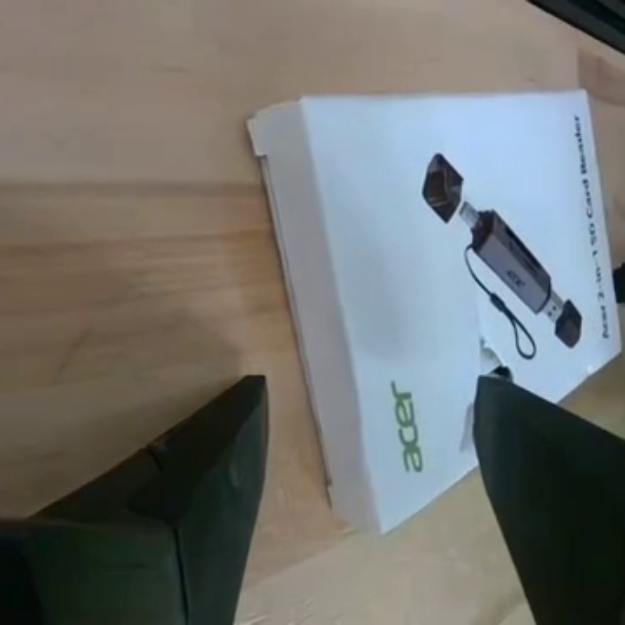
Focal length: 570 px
The white box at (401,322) lies at roughly 11 cm from the camera.
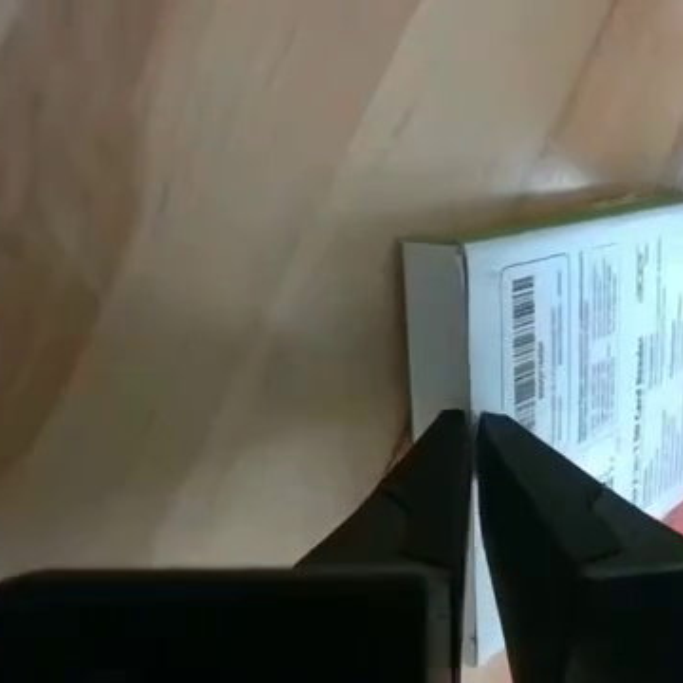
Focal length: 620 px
The white box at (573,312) lies at roughly 11 cm from the camera.
